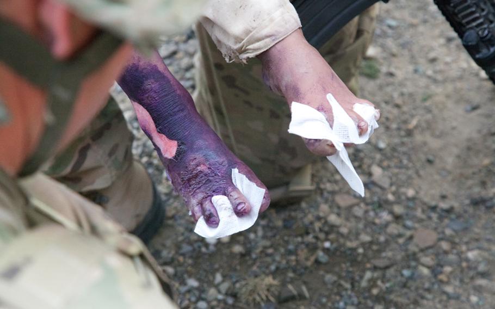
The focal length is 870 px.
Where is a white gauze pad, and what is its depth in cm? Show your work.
Position in the image: (336, 134)
Edges: (292, 102), (364, 186)
Span in the image = sqrt((364 - 292)^2 + (186 - 102)^2) = 111 px
Actual span: about 10.8 cm
Distance from the camera = focal length * actual span / span in the image = 870 * 10.8 / 111 = 84.6 cm
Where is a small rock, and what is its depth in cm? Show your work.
Position in the image: (293, 293)
Edges: (278, 296), (307, 290)
Span in the image = sqrt((307 - 278)^2 + (296 - 290)^2) = 30 px
Actual span: about 3.8 cm
Distance from the camera = focal length * actual span / span in the image = 870 * 3.8 / 30 = 110.2 cm
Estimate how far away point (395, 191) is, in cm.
123.2
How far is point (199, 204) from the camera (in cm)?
88.1
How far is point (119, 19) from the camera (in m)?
0.563
